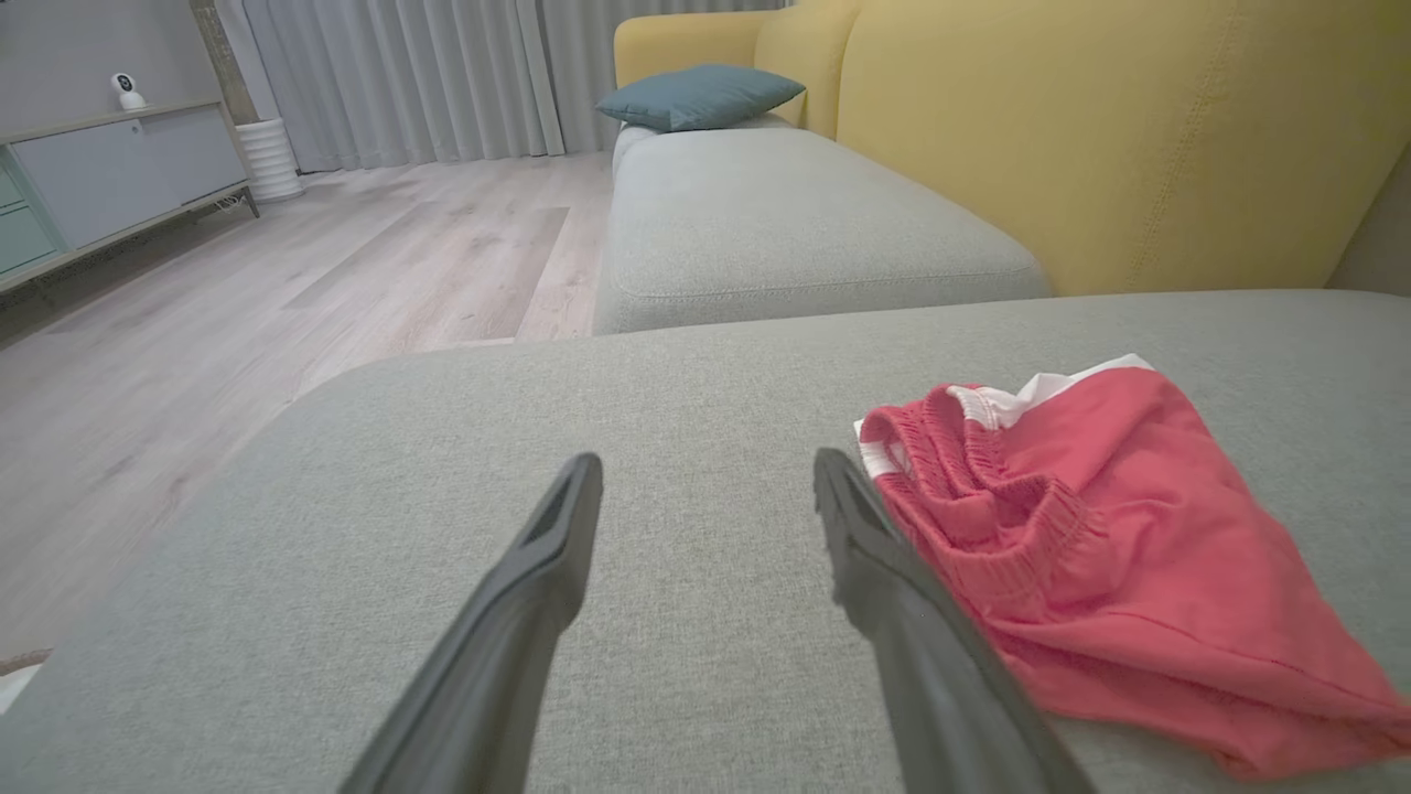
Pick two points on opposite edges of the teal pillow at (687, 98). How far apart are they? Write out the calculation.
Real size ≈ 65.4 cm
Edge pixels: (597, 105), (804, 89)
Size in the image = √((804 - 597)² + (105 - 89)²) = 208 px
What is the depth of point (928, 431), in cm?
24.2
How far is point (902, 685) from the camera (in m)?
0.070
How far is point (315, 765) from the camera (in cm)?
18.1
